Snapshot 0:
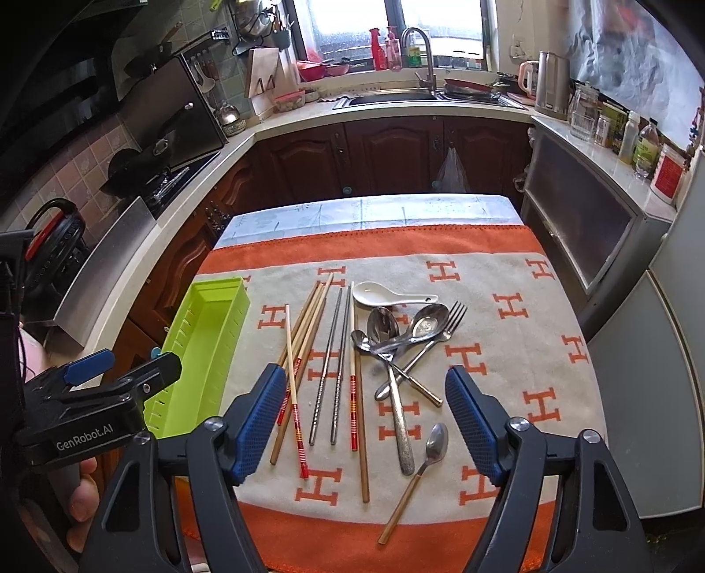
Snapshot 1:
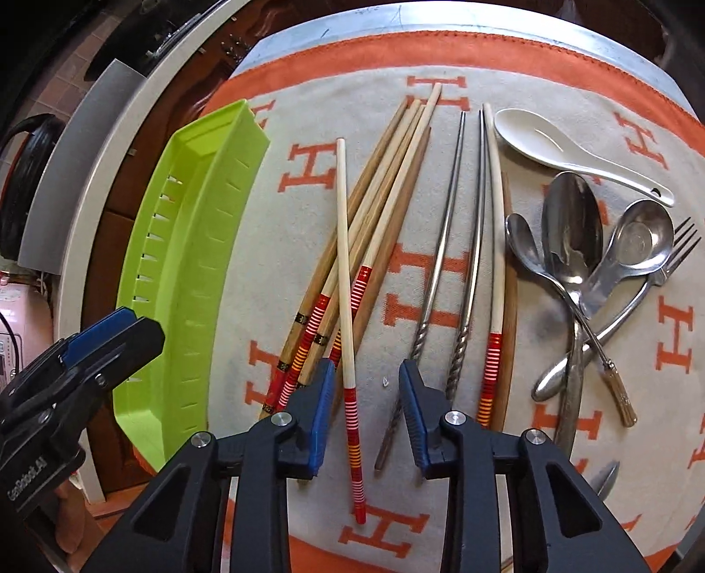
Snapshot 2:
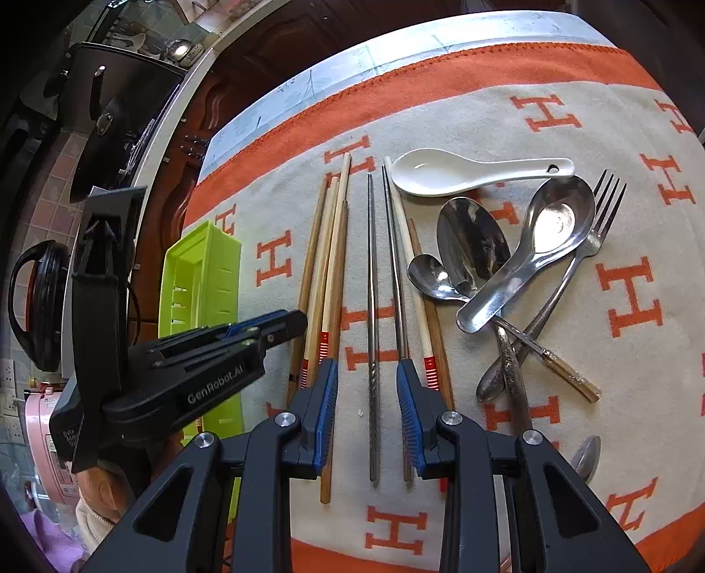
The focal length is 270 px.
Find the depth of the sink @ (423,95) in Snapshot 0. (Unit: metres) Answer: roughly 0.936 metres
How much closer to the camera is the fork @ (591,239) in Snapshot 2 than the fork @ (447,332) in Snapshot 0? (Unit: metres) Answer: 0.217 metres
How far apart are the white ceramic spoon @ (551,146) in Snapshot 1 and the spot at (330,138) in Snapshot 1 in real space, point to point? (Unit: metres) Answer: roughly 0.149 metres
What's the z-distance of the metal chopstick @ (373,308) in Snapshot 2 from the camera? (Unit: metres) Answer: roughly 0.177 metres
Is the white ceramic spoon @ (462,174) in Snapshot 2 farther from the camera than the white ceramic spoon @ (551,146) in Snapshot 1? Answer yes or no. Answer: yes
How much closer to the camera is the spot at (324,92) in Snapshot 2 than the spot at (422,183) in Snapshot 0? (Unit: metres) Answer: 0.760 metres
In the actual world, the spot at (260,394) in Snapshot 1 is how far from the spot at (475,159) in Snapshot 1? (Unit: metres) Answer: roughly 0.199 metres
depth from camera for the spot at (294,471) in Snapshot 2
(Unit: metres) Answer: roughly 0.064 metres
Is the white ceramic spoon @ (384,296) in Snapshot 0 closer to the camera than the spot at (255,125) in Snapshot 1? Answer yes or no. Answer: no
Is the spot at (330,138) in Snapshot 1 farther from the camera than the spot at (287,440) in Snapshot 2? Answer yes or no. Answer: yes
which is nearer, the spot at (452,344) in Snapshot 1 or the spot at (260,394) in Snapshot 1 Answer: the spot at (452,344) in Snapshot 1
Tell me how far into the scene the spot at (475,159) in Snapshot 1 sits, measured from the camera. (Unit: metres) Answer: roughly 0.134 metres
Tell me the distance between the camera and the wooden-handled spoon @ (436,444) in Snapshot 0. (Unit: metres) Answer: roughly 0.254 metres
